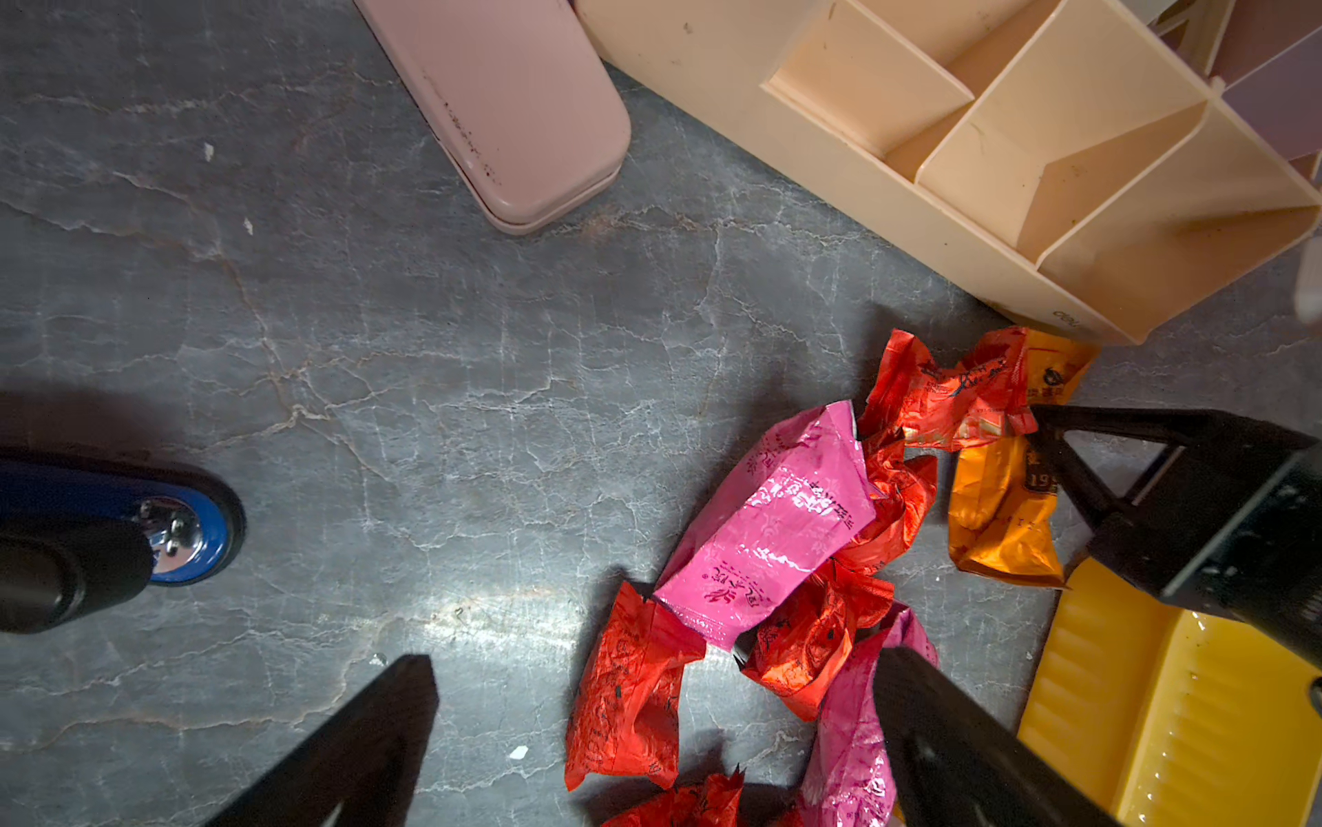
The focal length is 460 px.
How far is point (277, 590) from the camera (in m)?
0.199
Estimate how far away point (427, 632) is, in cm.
21.5
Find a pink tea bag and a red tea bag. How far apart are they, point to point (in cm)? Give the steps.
Pink tea bag: at (787, 509), depth ≈ 20.4 cm
Red tea bag: at (622, 739), depth ≈ 20.5 cm
Gap in the image plane ≈ 12.0 cm
Depth gap = 20.5 - 20.4 = 0.1 cm
Straight-line distance = sqrt(gap in the image plane^2 + depth gap^2) = sqrt(12.0^2 + 0.1^2) = 12.0 cm
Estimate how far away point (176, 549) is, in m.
0.179
